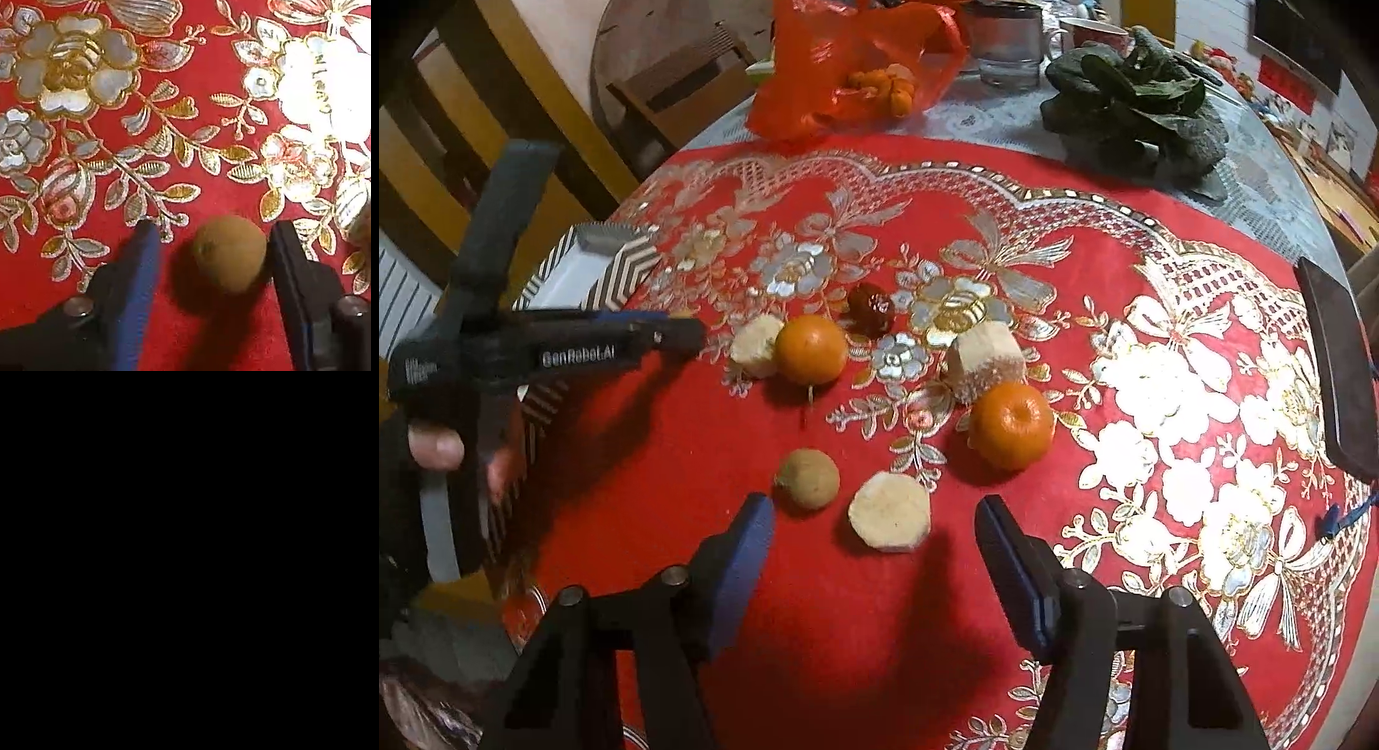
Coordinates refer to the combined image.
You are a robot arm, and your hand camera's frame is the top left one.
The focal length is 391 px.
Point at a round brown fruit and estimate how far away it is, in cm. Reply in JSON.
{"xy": [227, 254], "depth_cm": 11.0}
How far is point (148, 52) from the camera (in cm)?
15.3
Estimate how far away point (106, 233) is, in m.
0.13
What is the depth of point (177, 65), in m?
0.15
